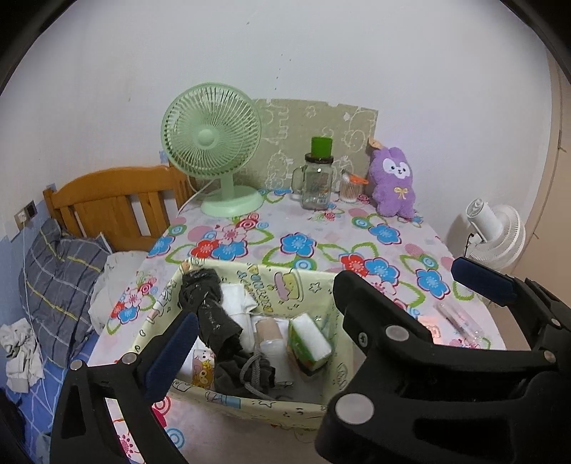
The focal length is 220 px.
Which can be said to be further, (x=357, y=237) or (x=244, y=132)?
(x=357, y=237)

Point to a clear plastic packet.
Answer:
(460, 321)

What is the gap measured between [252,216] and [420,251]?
42.1 centimetres

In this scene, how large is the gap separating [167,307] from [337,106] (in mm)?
634

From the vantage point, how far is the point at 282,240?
1.525ft

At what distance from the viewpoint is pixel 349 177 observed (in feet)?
1.865

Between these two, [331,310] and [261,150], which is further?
[261,150]

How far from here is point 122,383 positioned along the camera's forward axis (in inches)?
1.95

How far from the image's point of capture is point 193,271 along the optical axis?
24.2 centimetres

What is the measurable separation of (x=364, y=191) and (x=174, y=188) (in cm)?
62.5

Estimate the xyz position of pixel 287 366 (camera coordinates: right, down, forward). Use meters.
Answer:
(0.000, 0.132, 0.225)

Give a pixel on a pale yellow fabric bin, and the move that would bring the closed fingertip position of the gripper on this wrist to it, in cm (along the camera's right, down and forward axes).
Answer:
(271, 407), offset (-1.1, 7.8, -0.2)

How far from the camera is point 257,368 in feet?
0.593

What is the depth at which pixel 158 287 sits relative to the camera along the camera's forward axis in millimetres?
339

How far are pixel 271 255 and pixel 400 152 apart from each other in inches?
20.36

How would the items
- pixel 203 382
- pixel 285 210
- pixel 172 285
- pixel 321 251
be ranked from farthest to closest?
pixel 285 210
pixel 321 251
pixel 172 285
pixel 203 382

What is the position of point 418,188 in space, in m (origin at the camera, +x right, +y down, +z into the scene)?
(0.467, -0.217, 0.667)

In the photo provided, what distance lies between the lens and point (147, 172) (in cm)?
59.5

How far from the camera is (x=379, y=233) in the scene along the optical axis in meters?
0.497
